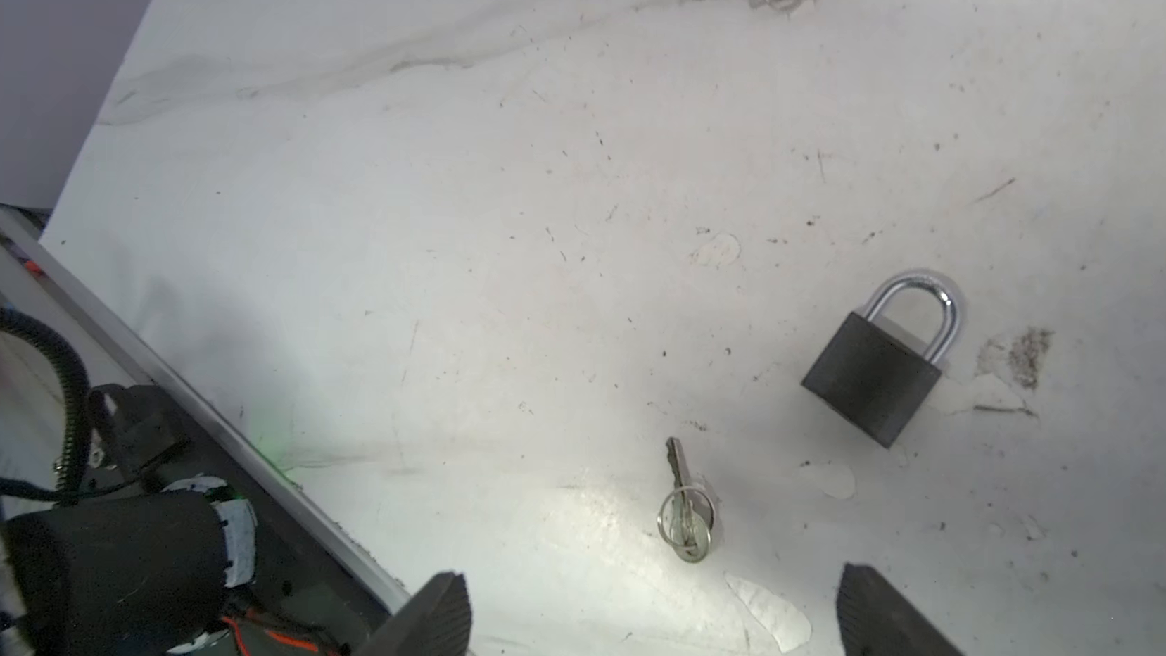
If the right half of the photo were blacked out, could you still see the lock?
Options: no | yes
no
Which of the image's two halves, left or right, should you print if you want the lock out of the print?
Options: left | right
left
